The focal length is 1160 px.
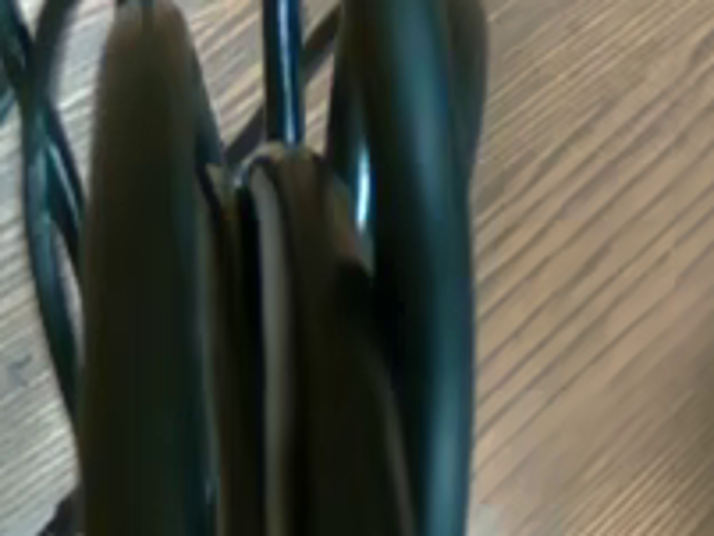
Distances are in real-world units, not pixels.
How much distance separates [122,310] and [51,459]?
0.909ft

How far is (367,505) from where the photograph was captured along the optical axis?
65 millimetres

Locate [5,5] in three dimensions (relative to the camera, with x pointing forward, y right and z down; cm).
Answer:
(31.9, -9.6, -7.1)

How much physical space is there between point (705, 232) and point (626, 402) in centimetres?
7.0

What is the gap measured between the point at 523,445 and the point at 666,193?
0.106 metres

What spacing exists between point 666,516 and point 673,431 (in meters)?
0.032

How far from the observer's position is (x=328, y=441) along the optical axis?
0.218 feet

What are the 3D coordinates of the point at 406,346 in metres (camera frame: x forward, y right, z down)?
(0.069, 0.003, 0.005)

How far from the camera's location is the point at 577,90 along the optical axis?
1.322ft

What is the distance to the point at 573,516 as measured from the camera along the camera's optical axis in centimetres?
40.4

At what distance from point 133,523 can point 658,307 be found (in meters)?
0.381

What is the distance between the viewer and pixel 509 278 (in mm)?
391

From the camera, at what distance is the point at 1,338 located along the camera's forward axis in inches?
12.52

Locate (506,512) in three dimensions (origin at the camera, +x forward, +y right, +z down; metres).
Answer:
(0.391, 0.051, 0.084)

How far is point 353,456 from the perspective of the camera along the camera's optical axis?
0.066 m

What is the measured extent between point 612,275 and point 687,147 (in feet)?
0.187

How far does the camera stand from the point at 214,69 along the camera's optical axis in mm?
346

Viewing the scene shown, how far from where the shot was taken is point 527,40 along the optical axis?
0.394 m
